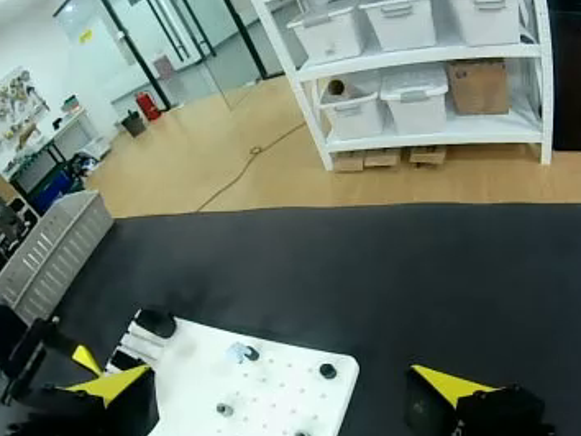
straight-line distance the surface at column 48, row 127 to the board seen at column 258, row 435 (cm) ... 455.8
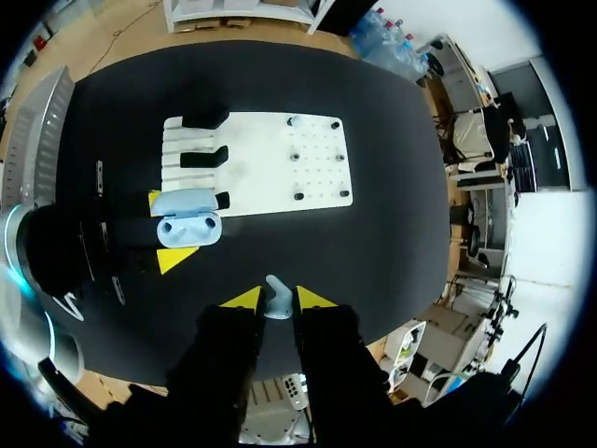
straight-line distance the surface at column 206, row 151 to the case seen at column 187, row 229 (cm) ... 16.9
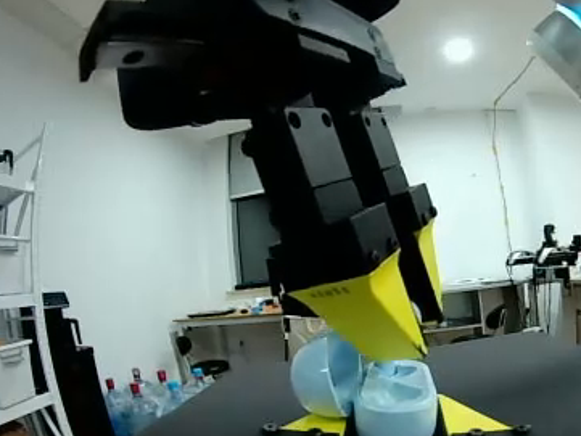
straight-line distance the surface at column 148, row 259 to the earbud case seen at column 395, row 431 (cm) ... 271.0
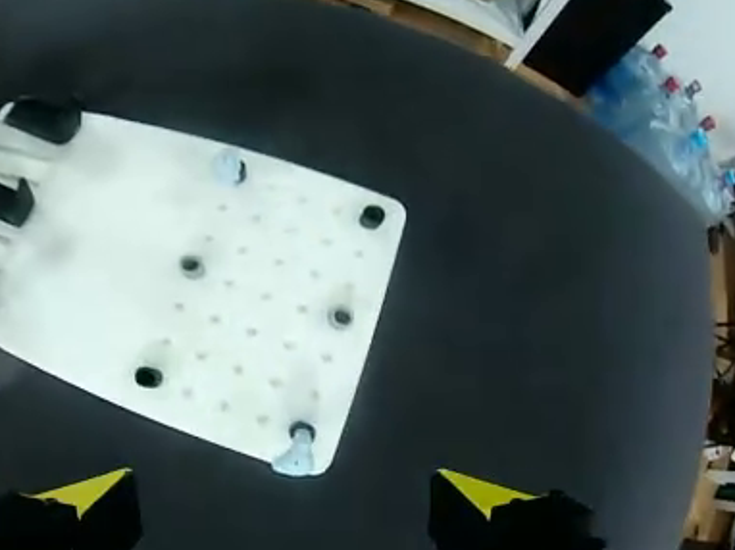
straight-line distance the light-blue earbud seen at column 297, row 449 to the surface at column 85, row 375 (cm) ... 11.7
